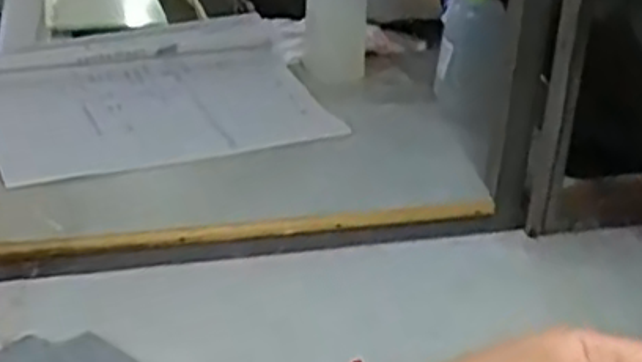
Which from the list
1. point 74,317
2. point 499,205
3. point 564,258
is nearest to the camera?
point 74,317

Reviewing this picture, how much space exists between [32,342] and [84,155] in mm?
387

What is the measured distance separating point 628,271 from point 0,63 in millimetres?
557

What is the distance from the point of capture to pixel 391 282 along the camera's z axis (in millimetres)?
616

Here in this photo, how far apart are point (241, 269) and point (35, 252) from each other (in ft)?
0.448

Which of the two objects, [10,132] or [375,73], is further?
[375,73]

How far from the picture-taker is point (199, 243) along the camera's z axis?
0.639m

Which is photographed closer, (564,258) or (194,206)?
(564,258)

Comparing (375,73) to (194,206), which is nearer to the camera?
(194,206)

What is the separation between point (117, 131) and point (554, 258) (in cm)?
41.1

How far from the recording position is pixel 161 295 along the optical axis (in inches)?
23.02

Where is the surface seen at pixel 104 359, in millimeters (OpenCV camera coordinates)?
(-121, 100, 515)

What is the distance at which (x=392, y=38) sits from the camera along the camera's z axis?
103.2cm

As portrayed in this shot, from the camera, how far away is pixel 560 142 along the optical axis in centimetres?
65.3

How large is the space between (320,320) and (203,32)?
0.405 meters

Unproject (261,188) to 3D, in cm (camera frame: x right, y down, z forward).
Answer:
(-4.8, 0.6, 74.2)

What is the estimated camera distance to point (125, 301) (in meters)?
0.573

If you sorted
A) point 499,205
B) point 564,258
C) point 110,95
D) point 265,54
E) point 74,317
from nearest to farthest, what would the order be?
point 74,317 < point 564,258 < point 499,205 < point 110,95 < point 265,54

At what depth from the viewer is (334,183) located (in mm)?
762

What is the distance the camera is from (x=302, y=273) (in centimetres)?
61.2

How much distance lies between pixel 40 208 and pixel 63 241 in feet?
0.245

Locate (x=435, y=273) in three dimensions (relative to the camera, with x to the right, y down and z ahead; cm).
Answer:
(7.9, 6.4, 61.8)

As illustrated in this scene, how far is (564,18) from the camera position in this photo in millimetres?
608
